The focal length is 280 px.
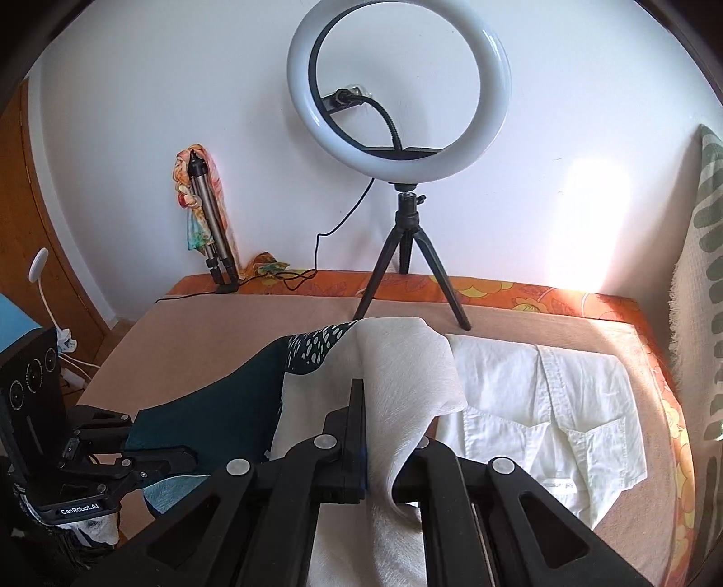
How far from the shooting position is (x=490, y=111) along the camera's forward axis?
182mm

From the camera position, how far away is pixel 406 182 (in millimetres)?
300

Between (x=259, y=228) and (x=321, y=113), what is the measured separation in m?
0.330

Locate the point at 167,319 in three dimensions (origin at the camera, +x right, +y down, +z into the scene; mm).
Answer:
(-474, 16, 545)

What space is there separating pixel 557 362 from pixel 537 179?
0.279 metres

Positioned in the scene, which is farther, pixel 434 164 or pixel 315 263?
pixel 315 263

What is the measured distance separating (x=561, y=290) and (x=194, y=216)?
758 mm

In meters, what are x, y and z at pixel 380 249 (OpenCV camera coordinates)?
(0.028, -0.119, 0.512)

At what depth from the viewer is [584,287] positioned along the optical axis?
1.375 ft

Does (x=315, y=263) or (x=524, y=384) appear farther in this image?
(x=315, y=263)

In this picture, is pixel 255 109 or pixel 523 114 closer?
pixel 523 114

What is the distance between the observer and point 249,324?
1.544 feet

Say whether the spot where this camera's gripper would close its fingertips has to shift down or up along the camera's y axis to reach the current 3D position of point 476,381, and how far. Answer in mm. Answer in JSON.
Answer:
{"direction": "down", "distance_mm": 36}

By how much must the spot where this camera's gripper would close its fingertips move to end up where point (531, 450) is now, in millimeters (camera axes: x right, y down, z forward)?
(158, 96, 78)

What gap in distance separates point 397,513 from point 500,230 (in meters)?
0.456

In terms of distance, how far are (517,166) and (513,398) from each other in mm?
335

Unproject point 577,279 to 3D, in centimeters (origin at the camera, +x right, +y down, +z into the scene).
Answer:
(40.8, -6.5, 41.5)

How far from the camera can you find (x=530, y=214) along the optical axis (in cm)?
37.7

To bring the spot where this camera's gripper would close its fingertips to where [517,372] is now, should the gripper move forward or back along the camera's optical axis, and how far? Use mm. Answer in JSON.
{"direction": "forward", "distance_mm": 144}

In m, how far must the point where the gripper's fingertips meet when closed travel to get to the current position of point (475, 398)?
0.176

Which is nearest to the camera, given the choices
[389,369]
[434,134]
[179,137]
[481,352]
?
[389,369]

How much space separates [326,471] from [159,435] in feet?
0.482

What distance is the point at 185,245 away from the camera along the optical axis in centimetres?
65.9

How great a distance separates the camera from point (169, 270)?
76.0 centimetres

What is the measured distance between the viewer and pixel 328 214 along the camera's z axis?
19.26 inches

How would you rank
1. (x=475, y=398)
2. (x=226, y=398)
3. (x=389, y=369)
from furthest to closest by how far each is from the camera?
(x=475, y=398) > (x=226, y=398) > (x=389, y=369)

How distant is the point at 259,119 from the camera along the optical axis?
0.380 metres
